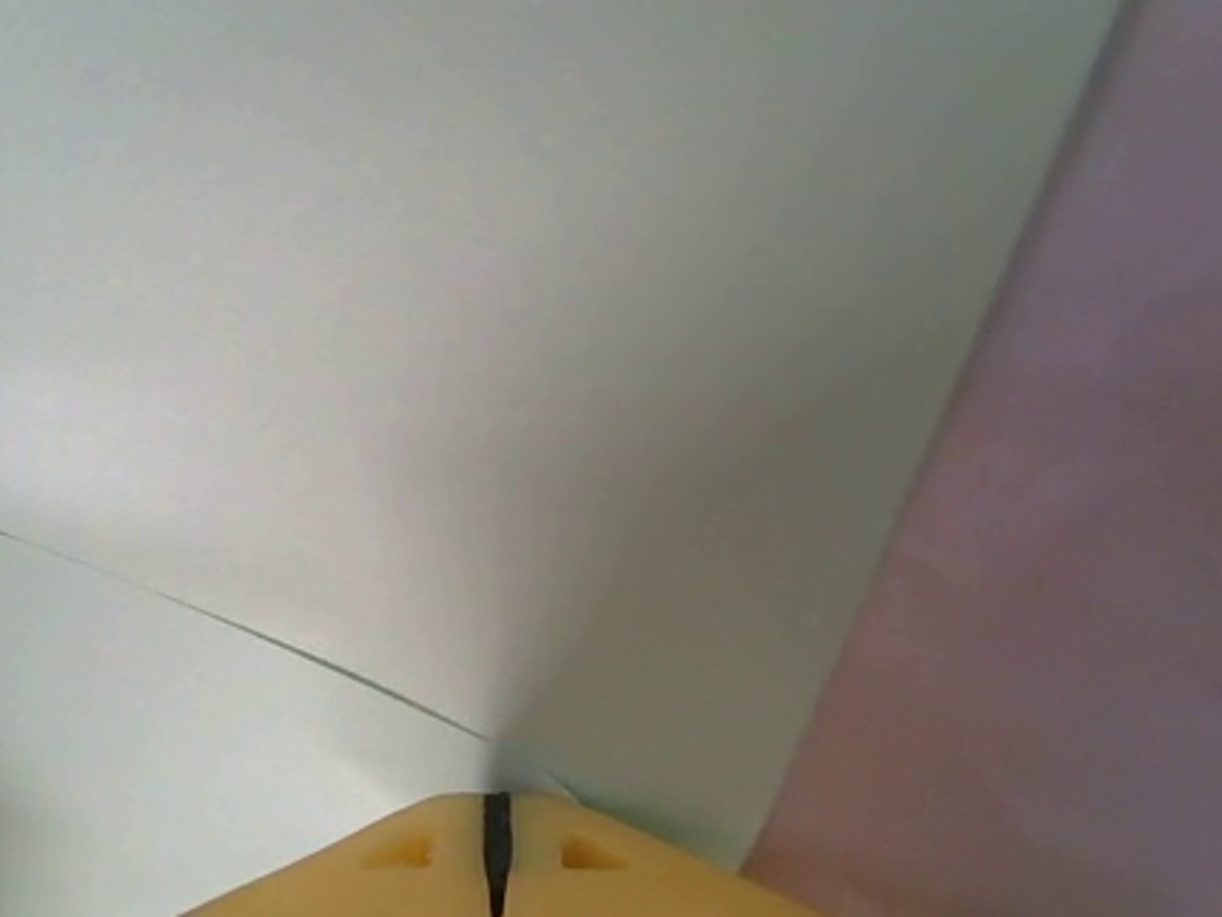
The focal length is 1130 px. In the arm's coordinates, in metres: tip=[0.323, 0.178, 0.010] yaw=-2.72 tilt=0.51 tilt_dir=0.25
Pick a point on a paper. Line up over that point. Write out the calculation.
Paper: pixel (411, 200)
Where the gripper would land: (510, 848)
Offset right in the image ≈ -0.007 m
Offset up in the image ≈ 0.053 m
Image right, in the arm's axes = (cos(yaw), sin(yaw)) = (cos(-2.72), sin(-2.72)) = (-0.912, -0.409)
Image up, in the arm's axes = (-sin(yaw), cos(yaw)) = (0.409, -0.912)
Move = offset right * image right + offset up * image up = -0.007 * (-0.912, -0.409) + 0.053 * (0.409, -0.912) = (0.028, -0.045) m
Target = tip + move = (0.323, 0.178) + (0.028, -0.045) = (0.351, 0.133) m
Distance to move = sqrt(0.028^2 + (-0.045)^2) = 0.053 m
Lined up to begin with (within 0.02 m)? 0.053 >= 0.02, so no
